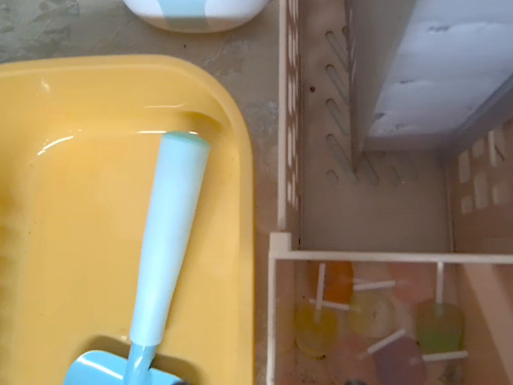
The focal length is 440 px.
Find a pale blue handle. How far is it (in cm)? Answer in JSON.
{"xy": [185, 150], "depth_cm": 22.0}
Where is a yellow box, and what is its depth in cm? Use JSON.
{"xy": [35, 150], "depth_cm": 25.7}
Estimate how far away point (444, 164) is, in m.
0.227
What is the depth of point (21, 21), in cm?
28.9
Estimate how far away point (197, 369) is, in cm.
23.2
